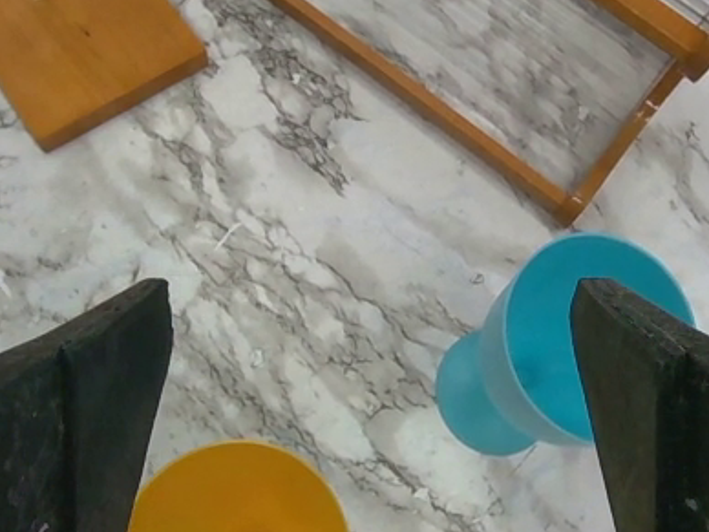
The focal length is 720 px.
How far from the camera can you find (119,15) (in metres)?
0.474

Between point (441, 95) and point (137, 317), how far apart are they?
15.67 inches

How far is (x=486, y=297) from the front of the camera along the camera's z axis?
1.491 feet

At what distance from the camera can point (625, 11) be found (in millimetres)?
341

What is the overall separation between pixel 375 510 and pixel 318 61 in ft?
0.962

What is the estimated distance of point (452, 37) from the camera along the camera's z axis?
51.0 centimetres

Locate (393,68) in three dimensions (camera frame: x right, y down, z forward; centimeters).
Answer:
(2.6, -13.2, 47.1)

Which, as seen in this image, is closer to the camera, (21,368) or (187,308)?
(21,368)

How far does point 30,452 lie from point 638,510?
0.088m

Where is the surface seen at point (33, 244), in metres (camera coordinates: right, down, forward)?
(-0.192, -0.014, 0.446)

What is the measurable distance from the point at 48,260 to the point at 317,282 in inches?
6.32

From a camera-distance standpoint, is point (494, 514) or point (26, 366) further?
point (494, 514)

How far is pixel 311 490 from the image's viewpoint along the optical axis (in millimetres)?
276

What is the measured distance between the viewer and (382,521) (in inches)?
16.26

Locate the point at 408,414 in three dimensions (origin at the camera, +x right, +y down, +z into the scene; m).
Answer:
(0.032, 0.086, 0.431)

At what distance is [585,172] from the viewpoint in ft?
1.592

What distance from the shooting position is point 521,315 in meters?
0.349

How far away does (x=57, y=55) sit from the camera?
462 millimetres

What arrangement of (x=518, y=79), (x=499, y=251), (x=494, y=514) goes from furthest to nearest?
(x=518, y=79) → (x=499, y=251) → (x=494, y=514)

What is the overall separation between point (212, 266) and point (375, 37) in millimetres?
200

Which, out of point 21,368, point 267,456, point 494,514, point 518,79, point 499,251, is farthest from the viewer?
point 518,79

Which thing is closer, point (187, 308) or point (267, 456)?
point (267, 456)

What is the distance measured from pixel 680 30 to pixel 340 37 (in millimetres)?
225
